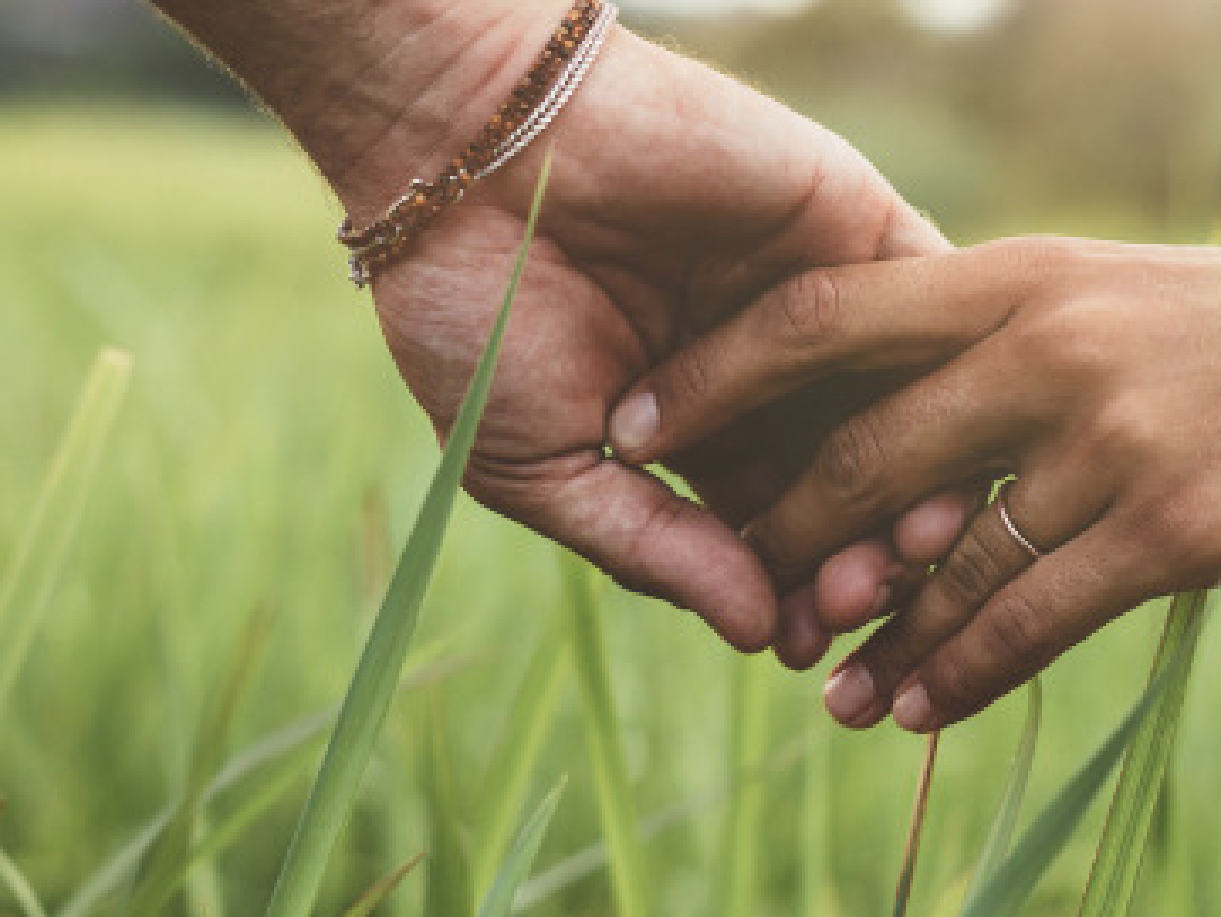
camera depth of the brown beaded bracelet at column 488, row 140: 46 centimetres
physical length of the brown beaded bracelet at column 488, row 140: 8 centimetres
